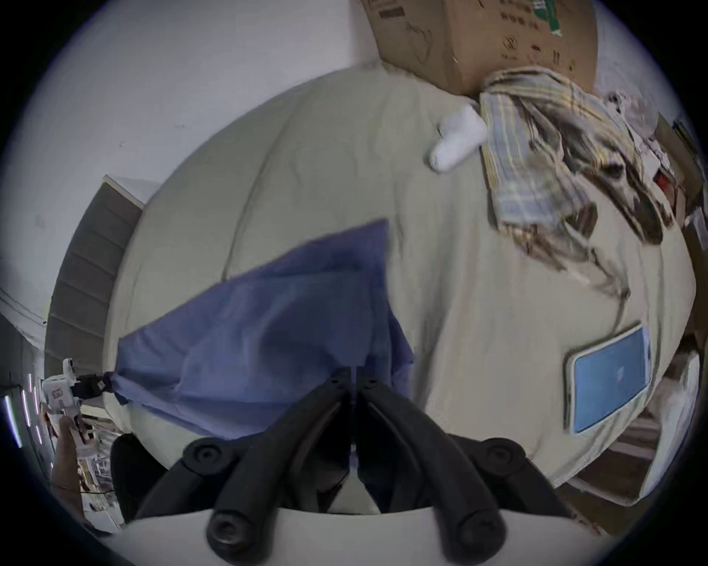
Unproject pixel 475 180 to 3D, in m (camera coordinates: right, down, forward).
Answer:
(0.135, -0.114, 0.189)

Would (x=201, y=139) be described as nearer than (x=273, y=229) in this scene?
No

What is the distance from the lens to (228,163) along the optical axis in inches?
15.65

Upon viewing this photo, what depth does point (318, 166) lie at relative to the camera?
0.874 ft

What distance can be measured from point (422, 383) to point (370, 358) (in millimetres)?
47

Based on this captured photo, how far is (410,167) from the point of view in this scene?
0.22 meters

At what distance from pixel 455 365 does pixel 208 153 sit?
883 mm

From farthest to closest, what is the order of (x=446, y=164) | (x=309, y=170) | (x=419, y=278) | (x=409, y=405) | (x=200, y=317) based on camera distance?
(x=309, y=170) → (x=200, y=317) → (x=446, y=164) → (x=419, y=278) → (x=409, y=405)

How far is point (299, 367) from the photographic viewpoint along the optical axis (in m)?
0.18

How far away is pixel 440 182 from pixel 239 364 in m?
0.29

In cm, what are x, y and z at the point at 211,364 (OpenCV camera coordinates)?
(-16.7, 9.5, 19.8)

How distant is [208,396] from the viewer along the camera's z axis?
0.19m

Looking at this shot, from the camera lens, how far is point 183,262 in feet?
0.97

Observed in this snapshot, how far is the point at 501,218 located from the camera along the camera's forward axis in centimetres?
15.8

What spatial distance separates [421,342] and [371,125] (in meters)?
0.33

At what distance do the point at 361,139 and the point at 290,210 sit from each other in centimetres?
15.5

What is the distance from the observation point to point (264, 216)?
0.846 feet

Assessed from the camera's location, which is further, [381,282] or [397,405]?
[381,282]

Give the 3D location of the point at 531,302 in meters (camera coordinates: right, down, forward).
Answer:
(0.146, 0.016, 0.132)

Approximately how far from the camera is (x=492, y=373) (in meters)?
0.13

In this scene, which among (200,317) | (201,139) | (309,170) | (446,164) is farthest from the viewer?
(201,139)

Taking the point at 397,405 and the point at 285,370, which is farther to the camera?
the point at 285,370

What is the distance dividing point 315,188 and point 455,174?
172mm
